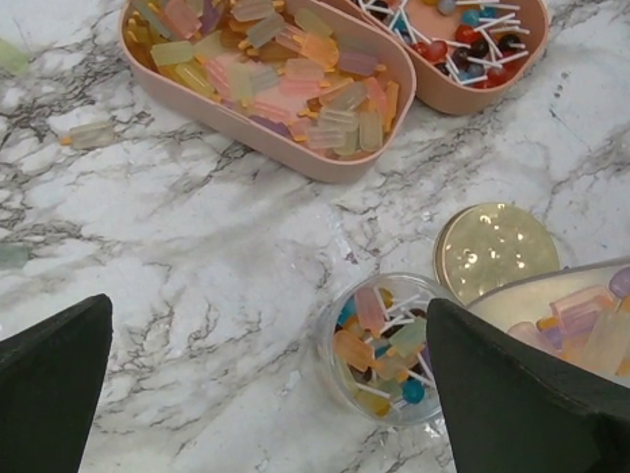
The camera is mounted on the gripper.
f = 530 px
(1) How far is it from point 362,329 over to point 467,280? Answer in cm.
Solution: 8.7 centimeters.
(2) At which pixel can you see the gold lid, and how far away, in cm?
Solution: 494,249, 36.1 centimeters
